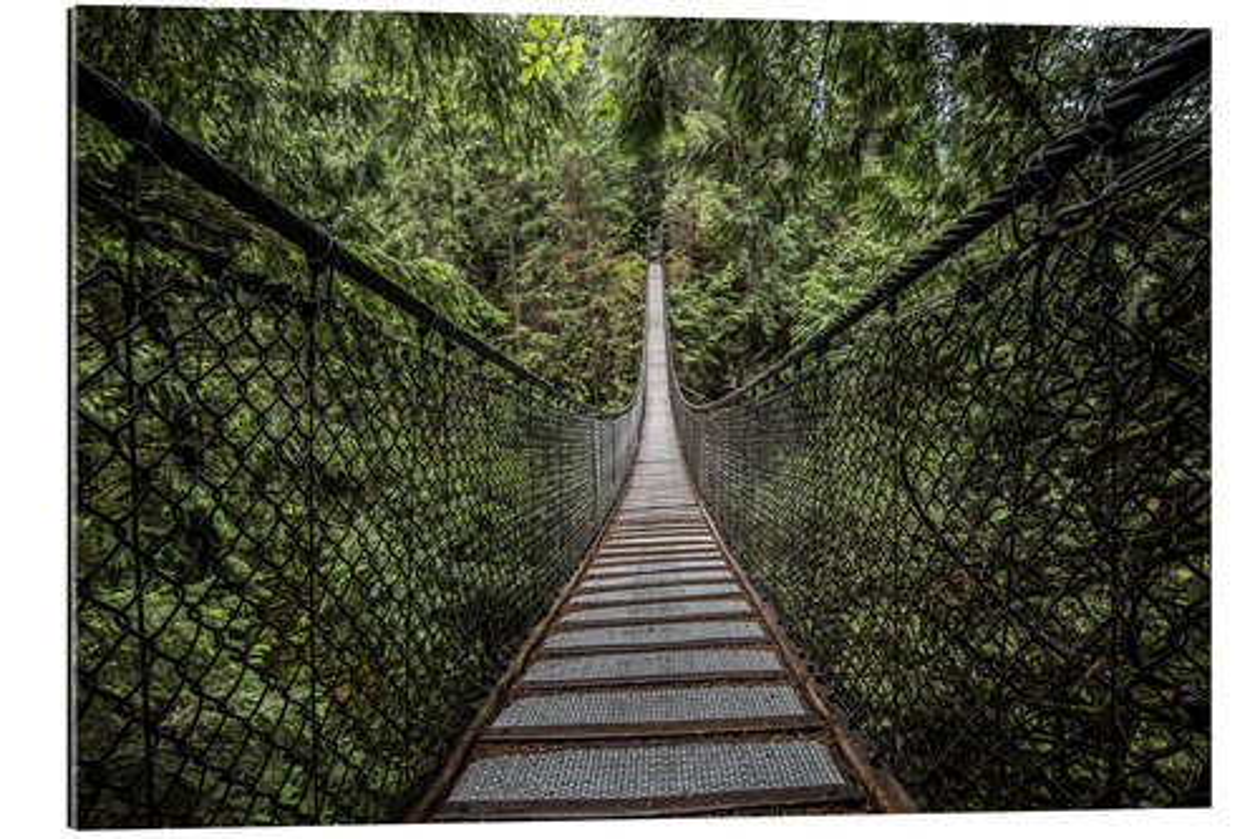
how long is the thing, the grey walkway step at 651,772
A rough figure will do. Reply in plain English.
Taking its longest dimension, the grey walkway step at 651,772 measures about 0.59 m.

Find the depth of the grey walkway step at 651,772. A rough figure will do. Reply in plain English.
The estimated depth of the grey walkway step at 651,772 from the camera is 0.97 m.

